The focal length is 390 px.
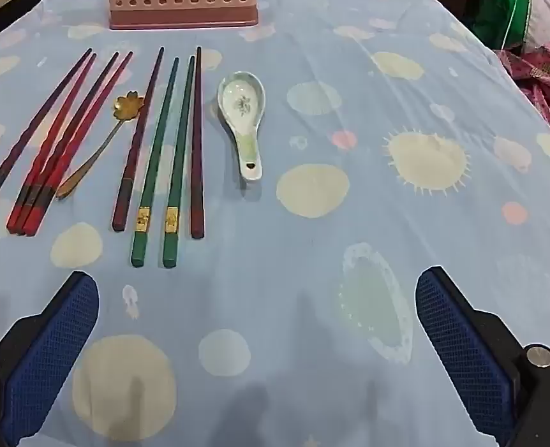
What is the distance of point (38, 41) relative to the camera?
38.9 cm

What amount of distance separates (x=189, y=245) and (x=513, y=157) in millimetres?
257

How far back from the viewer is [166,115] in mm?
297

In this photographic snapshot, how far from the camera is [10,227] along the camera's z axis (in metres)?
0.22

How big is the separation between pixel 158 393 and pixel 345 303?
103mm

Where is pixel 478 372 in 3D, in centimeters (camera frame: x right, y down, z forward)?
(4.6, 3.6, 7.8)

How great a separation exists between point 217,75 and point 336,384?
0.28 m

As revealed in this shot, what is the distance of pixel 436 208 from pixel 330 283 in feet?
0.30

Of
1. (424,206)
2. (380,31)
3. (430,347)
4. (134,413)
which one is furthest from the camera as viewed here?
(380,31)

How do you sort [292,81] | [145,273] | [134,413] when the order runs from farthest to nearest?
[292,81] > [145,273] > [134,413]

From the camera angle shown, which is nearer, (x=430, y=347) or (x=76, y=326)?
(x=76, y=326)

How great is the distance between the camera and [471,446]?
5.94 inches

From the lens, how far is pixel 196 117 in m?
0.29

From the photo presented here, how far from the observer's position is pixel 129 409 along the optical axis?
0.16m

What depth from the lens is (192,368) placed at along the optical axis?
0.18 meters

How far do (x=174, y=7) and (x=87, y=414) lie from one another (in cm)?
41.8

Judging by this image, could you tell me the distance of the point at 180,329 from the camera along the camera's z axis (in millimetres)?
187

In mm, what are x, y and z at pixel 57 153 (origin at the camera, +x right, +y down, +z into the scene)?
(-164, -48, 263)

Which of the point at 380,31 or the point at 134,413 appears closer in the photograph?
the point at 134,413

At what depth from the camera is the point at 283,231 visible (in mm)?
231

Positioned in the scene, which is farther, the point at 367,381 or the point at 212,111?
the point at 212,111

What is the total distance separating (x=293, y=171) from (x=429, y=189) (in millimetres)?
95

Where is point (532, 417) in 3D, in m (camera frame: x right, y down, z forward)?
(0.047, 0.038, 0.056)
